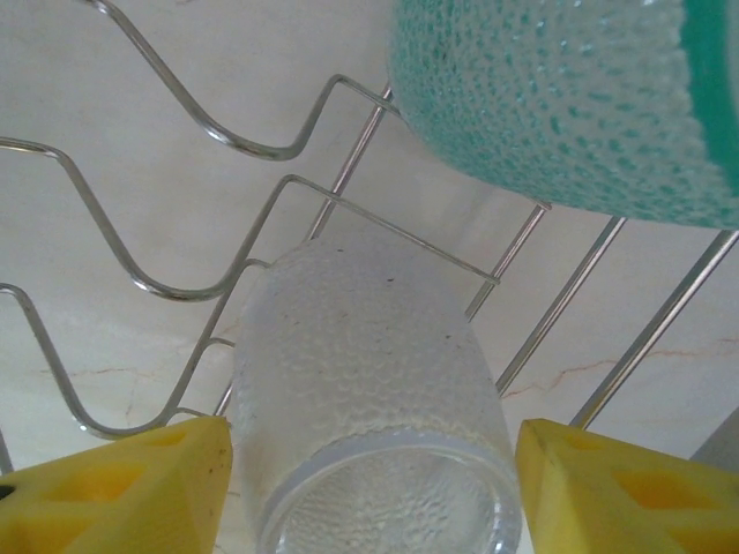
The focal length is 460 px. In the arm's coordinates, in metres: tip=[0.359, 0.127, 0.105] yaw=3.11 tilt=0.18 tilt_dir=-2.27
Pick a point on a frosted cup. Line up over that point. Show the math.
Frosted cup: pixel (370, 382)
Where the gripper would land: (373, 439)
Error right in the image ~ -0.002 m
Error up in the image ~ 0.017 m
Image right, in the arm's axes = (cos(yaw), sin(yaw)) = (cos(3.11), sin(3.11)) = (-1.000, 0.032)
Image up, in the arm's axes = (-sin(yaw), cos(yaw)) = (-0.032, -1.000)
Move = error right * image right + error up * image up = -0.002 * (-1.000, 0.032) + 0.017 * (-0.032, -1.000) = (0.001, -0.017) m
Target = tip + move = (0.359, 0.127) + (0.001, -0.017) = (0.360, 0.110) m
Length of the move = sqrt(0.001**2 + (-0.017)**2) = 0.017 m
Lined up to begin with (within 0.02 m)? 0.017 < 0.02, so yes
